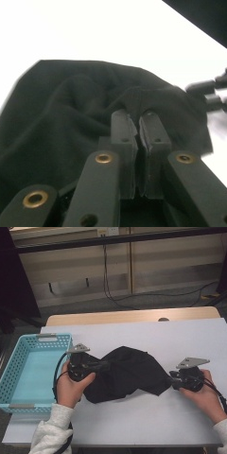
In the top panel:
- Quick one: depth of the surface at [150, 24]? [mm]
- 438 millimeters
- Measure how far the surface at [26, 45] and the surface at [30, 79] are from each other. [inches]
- 2.7 inches
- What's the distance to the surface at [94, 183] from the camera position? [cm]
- 6.1 centimeters
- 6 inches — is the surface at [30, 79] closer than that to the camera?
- no
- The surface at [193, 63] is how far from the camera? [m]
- 0.393 meters
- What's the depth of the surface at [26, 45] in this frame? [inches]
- 10.6 inches
